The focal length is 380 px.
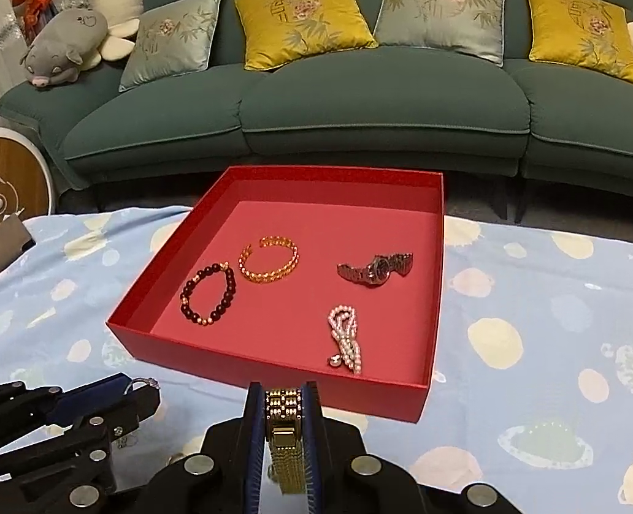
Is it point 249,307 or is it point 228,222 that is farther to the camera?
point 228,222

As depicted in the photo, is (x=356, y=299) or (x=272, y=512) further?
(x=356, y=299)

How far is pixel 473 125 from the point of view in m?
0.749

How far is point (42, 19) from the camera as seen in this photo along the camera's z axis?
3.656ft

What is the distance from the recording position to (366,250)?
354 millimetres

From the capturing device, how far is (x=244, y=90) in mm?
934

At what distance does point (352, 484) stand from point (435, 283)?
0.223 meters

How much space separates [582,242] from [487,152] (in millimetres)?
531

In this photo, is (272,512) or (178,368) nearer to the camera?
(272,512)

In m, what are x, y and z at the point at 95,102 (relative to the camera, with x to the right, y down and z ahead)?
(-0.805, -0.608, 1.158)

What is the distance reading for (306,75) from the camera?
917 mm

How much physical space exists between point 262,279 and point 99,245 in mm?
246

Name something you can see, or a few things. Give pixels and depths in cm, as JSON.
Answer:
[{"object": "gold watch", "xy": [285, 439], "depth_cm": 11.1}]

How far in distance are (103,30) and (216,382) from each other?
1.522 meters

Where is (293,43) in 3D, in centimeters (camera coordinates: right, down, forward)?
(-5.6, -66.2, 103.3)

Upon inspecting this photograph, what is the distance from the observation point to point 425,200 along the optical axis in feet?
1.237

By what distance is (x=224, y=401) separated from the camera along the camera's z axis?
249 mm

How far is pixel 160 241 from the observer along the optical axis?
41.1cm
